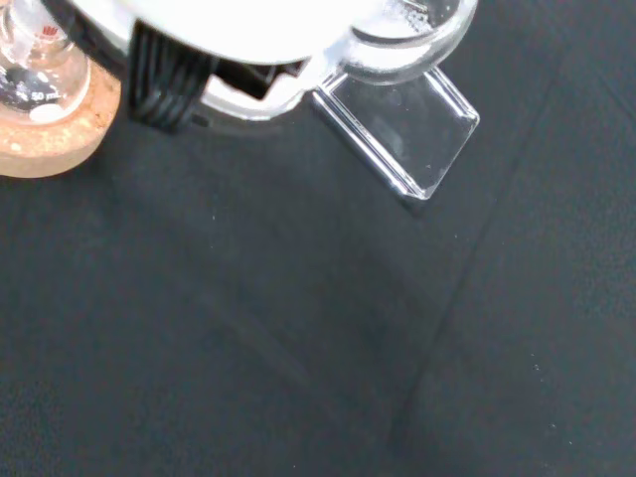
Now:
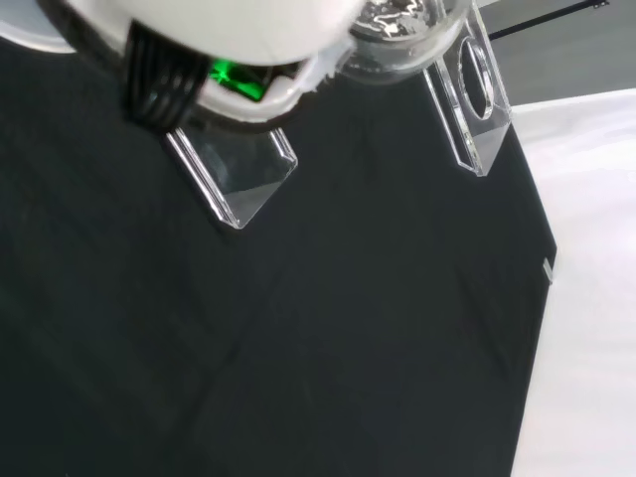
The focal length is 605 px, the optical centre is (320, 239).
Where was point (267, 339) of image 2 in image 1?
[482, 312]
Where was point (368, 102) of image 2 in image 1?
[550, 36]
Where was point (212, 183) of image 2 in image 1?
[388, 157]
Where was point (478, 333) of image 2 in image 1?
out of view
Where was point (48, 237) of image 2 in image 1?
[239, 236]
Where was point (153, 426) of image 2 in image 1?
[375, 413]
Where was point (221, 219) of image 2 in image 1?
[405, 192]
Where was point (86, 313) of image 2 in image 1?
[288, 305]
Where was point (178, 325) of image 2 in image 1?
[381, 307]
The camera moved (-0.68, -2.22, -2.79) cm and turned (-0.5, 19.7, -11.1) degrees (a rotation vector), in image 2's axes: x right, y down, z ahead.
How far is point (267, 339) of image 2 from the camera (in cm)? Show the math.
In image 1: (482, 312)
Lens distortion: small
With the camera's turn undone = (482, 312) rotated by (0.5, -19.7, 11.1) degrees = (255, 314)
Parallax in y = 314 − 339 = -25 px
Pixels from centre = 314 − 239 = 75 px
Depth = (focal length × move down − pixels from centre × move ahead) / parallax = (605 × (-2.22) − 75 × (-2.79)) / (-25) = (-1343.1 − (-209.25)) / (-25) = -1133.85 / (-25) = 45.4 cm
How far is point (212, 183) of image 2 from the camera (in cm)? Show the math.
In image 1: (388, 157)
Lens distortion: small
With the camera's turn undone = (388, 157) rotated by (0.5, -19.7, 11.1) degrees = (194, 145)
Parallax in y = 145 − 183 = -38 px
Pixels from centre = 145 − 239 = -94 px
Depth = (focal length × move down − pixels from centre × move ahead) / parallax = (605 × (-2.22) − (-94) × (-2.79)) / (-38) = (-1343.1 − 262.26) / (-38) = -1605.36 / (-38) = 42.2 cm
